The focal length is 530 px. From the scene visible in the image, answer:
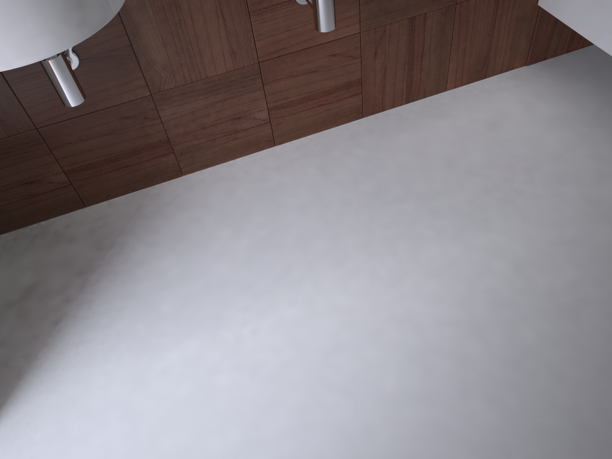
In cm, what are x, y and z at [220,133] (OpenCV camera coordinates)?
(-26, -30, 165)

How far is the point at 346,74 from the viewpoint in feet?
5.42

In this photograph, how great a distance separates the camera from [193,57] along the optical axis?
56.6 inches

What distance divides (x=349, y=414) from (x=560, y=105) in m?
1.24

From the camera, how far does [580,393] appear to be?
3.75 feet

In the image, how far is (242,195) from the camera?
1632 mm

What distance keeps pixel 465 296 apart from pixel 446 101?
782mm

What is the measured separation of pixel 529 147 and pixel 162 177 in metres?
1.15

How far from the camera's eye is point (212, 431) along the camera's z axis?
3.85 feet

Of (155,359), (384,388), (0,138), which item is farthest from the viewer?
(0,138)

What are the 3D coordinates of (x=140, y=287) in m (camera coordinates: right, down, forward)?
(-0.45, 0.16, 1.45)

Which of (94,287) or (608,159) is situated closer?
(94,287)

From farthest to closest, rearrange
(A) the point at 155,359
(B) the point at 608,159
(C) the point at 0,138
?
1. (B) the point at 608,159
2. (C) the point at 0,138
3. (A) the point at 155,359

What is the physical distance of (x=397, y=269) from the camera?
140cm

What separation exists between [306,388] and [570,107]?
1.26 metres

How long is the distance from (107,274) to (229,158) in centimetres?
53

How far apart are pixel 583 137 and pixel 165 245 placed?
51.6 inches

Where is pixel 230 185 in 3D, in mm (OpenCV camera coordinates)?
(-238, -138, 1665)

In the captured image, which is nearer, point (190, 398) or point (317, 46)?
point (190, 398)

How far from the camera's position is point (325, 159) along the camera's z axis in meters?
1.69

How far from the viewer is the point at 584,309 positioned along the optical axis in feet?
4.15

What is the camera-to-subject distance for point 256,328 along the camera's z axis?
1.33 metres

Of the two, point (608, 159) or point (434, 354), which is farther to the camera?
point (608, 159)
